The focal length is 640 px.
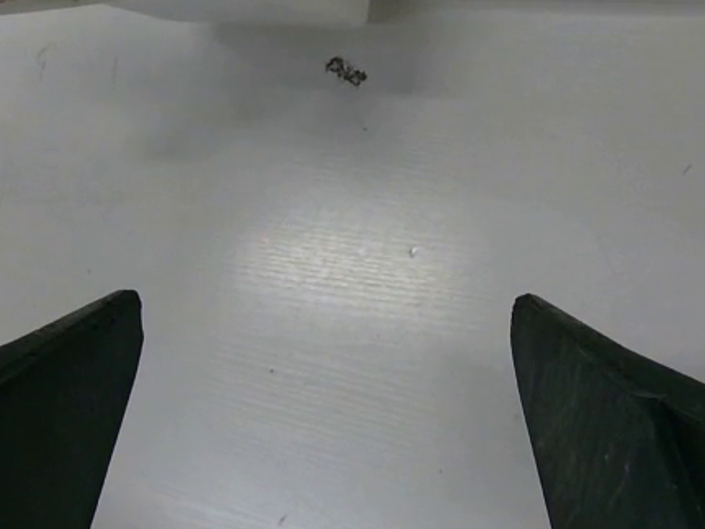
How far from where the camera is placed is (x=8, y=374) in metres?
0.095

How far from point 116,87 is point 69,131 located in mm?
48

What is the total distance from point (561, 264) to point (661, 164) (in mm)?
76

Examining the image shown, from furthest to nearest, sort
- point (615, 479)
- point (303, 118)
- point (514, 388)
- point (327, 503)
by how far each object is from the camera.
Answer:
1. point (303, 118)
2. point (327, 503)
3. point (514, 388)
4. point (615, 479)

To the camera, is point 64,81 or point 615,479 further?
point 64,81

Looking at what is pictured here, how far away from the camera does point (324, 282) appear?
0.393 metres

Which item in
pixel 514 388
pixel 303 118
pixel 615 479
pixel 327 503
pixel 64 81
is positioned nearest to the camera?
pixel 615 479

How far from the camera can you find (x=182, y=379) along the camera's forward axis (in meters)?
0.414

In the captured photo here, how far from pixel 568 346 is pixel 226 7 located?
28.5 cm

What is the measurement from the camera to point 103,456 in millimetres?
130

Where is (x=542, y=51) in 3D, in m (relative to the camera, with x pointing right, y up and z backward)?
(0.111, 0.124, -0.368)

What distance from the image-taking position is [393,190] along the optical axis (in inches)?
15.18

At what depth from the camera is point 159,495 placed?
411 millimetres

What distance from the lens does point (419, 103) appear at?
38.6cm

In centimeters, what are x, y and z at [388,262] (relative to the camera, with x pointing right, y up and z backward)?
(2.1, 0.1, -38.3)

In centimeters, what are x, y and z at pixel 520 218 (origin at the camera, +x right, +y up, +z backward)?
(9.5, 2.6, -36.3)

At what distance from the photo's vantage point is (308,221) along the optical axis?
399mm

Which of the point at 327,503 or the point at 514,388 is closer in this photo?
the point at 514,388

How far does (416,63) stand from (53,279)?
0.949 feet

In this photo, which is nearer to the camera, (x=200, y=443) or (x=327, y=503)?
(x=327, y=503)

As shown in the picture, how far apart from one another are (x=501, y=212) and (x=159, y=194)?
0.226 meters

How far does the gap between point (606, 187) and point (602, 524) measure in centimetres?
28.5

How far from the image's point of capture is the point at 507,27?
14.74 inches
